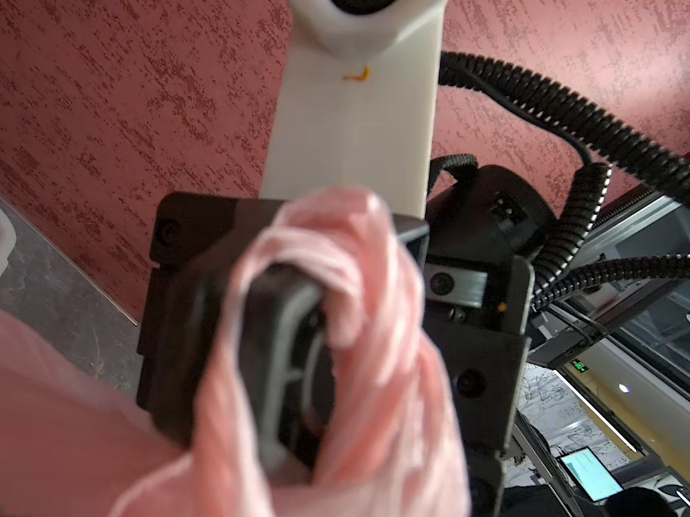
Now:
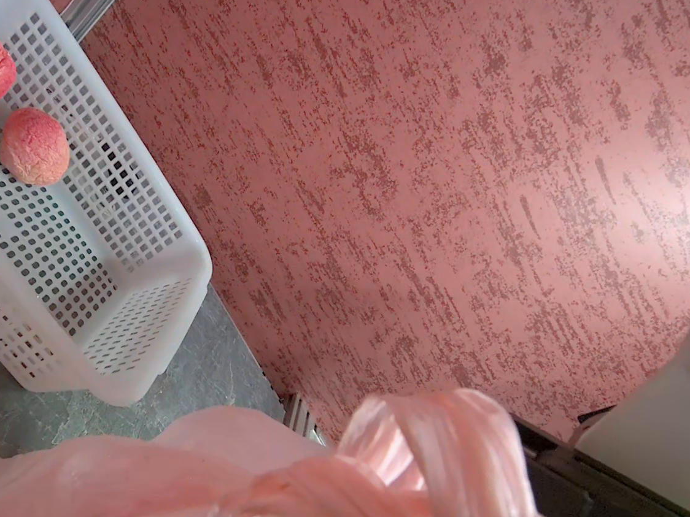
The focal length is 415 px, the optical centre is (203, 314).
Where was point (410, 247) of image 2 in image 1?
[245, 164]
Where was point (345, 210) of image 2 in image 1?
[174, 141]
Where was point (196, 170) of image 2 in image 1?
[10, 133]
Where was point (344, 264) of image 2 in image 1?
hidden
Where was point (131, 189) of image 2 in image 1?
out of view
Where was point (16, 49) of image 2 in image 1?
out of view
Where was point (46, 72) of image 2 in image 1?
out of view
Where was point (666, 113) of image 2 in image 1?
out of view
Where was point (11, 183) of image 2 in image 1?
out of view
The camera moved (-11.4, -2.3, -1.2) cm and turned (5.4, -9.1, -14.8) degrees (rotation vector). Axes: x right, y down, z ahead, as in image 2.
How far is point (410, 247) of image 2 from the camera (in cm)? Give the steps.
In image 1: (245, 164)
Lens distortion: small, but non-square pixels can throw off triangulation
Estimated depth ~ 65.2 cm
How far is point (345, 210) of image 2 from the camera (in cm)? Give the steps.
In image 1: (174, 141)
Lens distortion: small, but non-square pixels can throw off triangulation
Estimated depth ~ 66.4 cm
